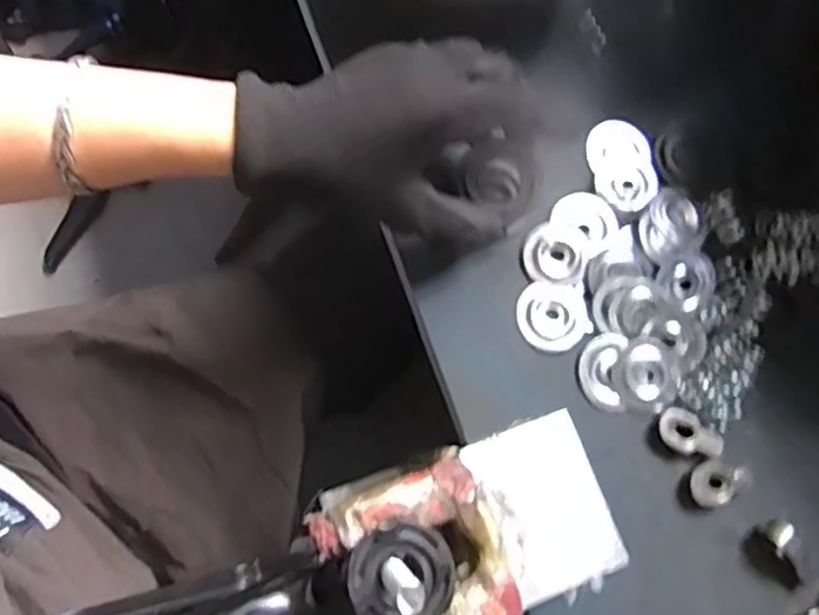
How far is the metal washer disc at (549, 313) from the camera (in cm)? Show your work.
Endpoints: (516, 323), (593, 323)
True span ≈ 4.1 cm
Span in the image = 593 - 516 = 77 px
Focal length ≈ 700 px
Distance from the camera = focal length · true span / span in the image = 700 · 4.1 / 77 = 37.3 cm
